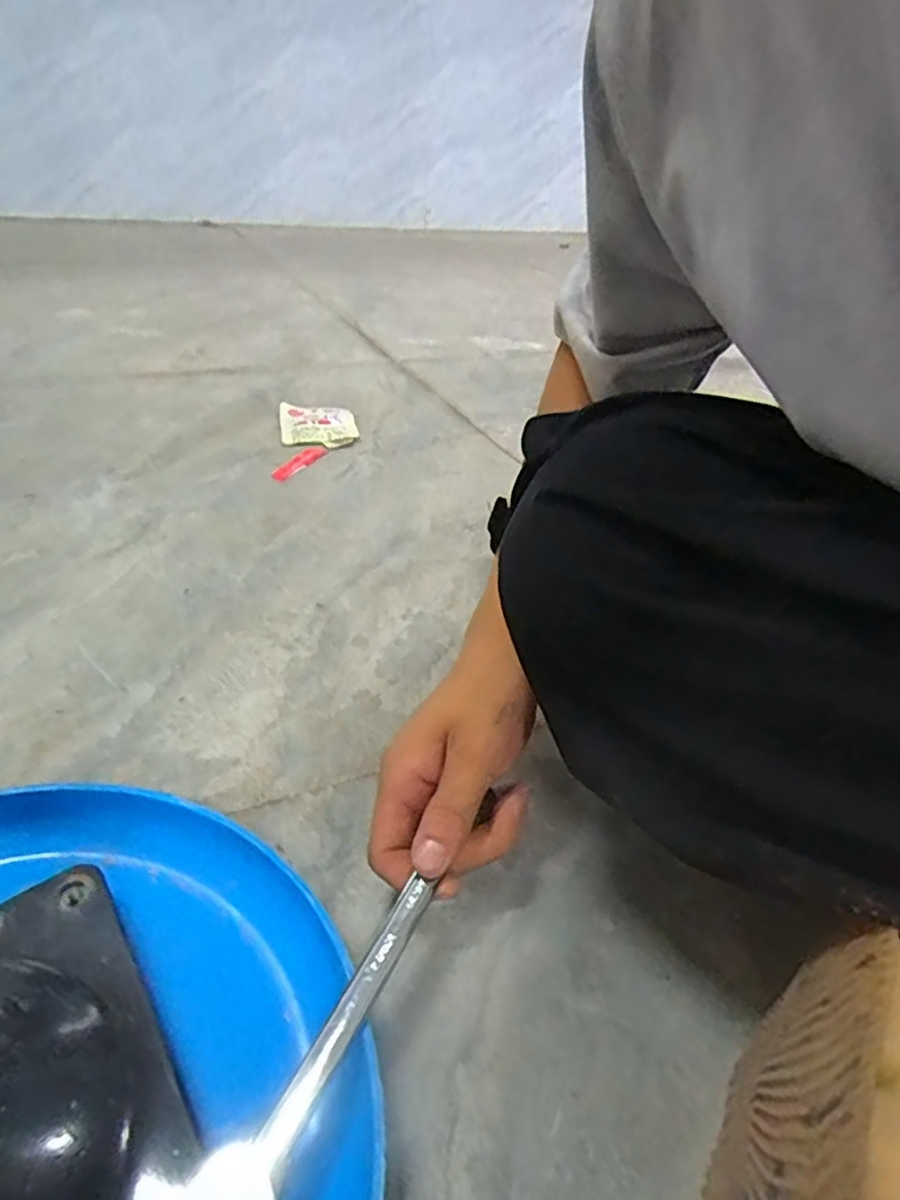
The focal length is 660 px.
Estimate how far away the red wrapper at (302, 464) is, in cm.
70.5
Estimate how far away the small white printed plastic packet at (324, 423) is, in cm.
79.4
